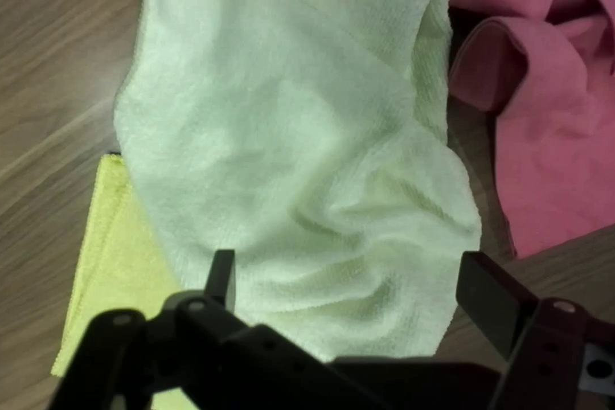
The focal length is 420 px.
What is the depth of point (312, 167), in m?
0.21
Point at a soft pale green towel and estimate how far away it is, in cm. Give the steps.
Position in the image: (294, 165)
Edge pixels: (131, 179), (467, 179)
Size in the image = 467 - 131 = 336 px
Real size: about 17.7 cm
Depth = focal length * real size / size in the image = 420 * 17.7 / 336 = 22.1 cm
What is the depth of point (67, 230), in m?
0.27
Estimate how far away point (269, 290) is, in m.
0.20
